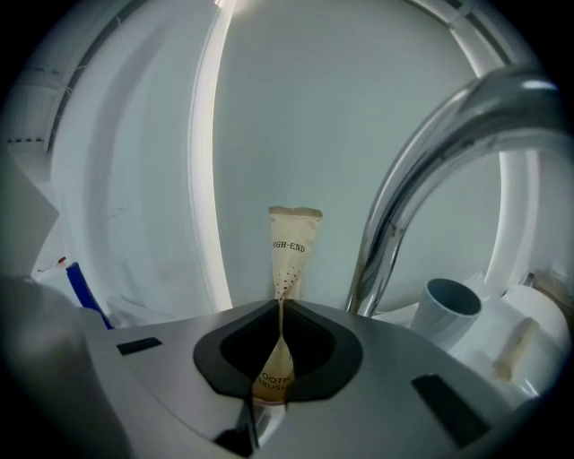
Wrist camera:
Relative to the camera, the toothbrush at (x=293, y=238) sits at a depth of 0.111 m.
Point (x=166, y=212) lies at roughly 0.186 m from the camera.
Along the camera's viewing axis, point (x=269, y=142) is 0.239 m out.
The depth of point (x=317, y=119) is 0.224 m.
The direct distance between point (x=261, y=283) and point (x=317, y=119) works out to 0.380 m.
